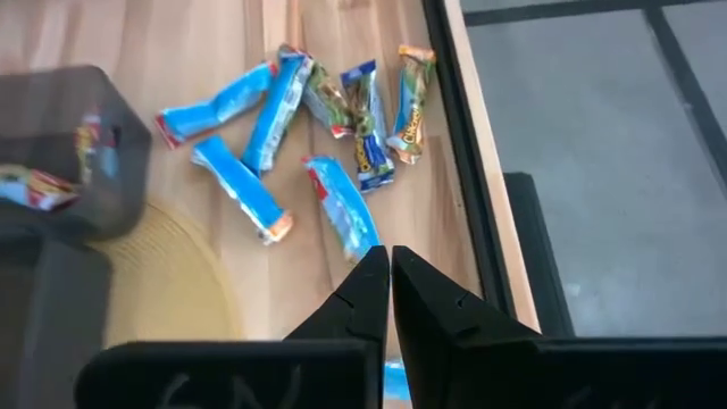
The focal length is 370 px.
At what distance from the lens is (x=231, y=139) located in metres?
0.376

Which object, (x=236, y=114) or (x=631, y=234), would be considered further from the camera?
(x=631, y=234)

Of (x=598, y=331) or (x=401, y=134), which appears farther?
(x=598, y=331)

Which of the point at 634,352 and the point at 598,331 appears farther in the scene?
the point at 598,331

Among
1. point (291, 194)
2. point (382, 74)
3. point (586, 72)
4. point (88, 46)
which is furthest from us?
point (586, 72)

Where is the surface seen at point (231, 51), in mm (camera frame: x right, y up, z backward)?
(-146, 169, -414)

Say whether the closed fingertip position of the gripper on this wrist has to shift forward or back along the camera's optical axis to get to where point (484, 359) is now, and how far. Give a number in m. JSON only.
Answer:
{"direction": "back", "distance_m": 0.059}

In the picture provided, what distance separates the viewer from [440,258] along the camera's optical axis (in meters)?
0.329

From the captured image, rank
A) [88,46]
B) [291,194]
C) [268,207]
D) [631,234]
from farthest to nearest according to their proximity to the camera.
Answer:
[631,234] → [88,46] → [291,194] → [268,207]

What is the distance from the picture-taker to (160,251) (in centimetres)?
34.1

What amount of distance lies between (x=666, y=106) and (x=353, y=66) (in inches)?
57.17

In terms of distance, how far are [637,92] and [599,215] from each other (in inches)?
20.69

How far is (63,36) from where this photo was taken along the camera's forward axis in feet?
1.414

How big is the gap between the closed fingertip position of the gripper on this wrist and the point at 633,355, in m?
0.075

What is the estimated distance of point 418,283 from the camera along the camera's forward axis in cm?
8.0

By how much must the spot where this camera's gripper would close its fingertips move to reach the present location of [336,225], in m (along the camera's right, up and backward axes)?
(-0.032, -0.002, -0.219)

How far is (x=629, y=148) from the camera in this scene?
1269mm

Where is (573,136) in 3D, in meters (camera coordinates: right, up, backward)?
(0.744, 0.228, -1.288)

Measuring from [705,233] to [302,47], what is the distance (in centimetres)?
140.6

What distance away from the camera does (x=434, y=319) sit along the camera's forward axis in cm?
6.7

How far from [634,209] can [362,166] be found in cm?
123.3

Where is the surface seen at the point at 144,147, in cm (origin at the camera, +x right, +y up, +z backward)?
(-21.9, 5.6, -37.3)

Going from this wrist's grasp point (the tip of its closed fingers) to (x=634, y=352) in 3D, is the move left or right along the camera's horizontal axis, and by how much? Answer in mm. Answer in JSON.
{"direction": "right", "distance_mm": 16}

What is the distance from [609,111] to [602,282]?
62.2 cm

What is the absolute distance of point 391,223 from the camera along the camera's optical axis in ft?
1.121

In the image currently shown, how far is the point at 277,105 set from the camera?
35.0 centimetres

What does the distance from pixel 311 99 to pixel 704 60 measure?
1731 mm
